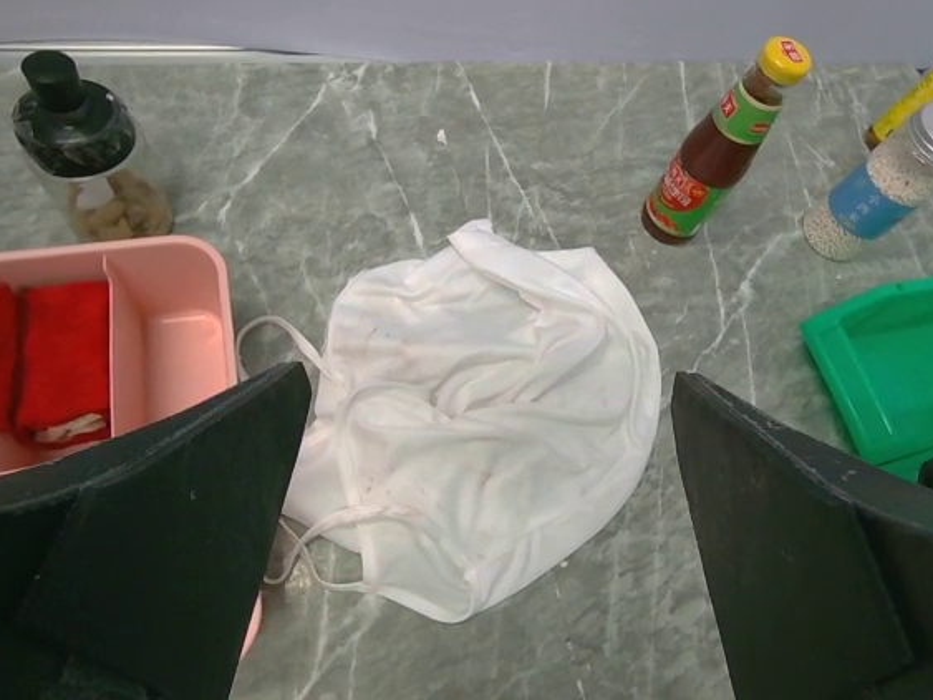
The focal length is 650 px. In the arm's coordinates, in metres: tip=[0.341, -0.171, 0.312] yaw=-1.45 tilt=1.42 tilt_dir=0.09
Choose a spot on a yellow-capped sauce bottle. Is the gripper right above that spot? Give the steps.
Yellow-capped sauce bottle: at (713, 156)
Where the gripper would land: (394, 570)
Error right in the picture ≈ 0.192 m
Error up in the picture ≈ 0.277 m
Picture right, in the arm's axes = (cos(yaw), sin(yaw)) = (cos(-1.45), sin(-1.45)) = (0.121, -0.993)
Picture up, in the arm's axes = (-sin(yaw), cos(yaw)) = (0.993, 0.121)
Move = error right · picture right + error up · picture up = 0.192 · (0.121, -0.993) + 0.277 · (0.993, 0.121) = (0.298, -0.157) m
Target = tip + move = (0.341, -0.171) + (0.298, -0.157) = (0.639, -0.328) m
Length of the move = √(0.298² + (-0.157)²) = 0.337 m
Lined up (within 0.02 m)? 0.337 ≥ 0.02, so no
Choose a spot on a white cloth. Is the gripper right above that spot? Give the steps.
White cloth: at (478, 438)
Where the gripper would land: (394, 570)
Error right in the picture ≈ 0.043 m
Error up in the picture ≈ 0.078 m
Picture right, in the arm's axes = (cos(yaw), sin(yaw)) = (cos(-1.45), sin(-1.45)) = (0.121, -0.993)
Picture up, in the arm's axes = (-sin(yaw), cos(yaw)) = (0.993, 0.121)
Move = error right · picture right + error up · picture up = 0.043 · (0.121, -0.993) + 0.078 · (0.993, 0.121) = (0.083, -0.033) m
Target = tip + move = (0.341, -0.171) + (0.083, -0.033) = (0.424, -0.204) m
Length of the move = √(0.083² + (-0.033)²) = 0.089 m
Lined up (within 0.02 m)? 0.089 ≥ 0.02, so no
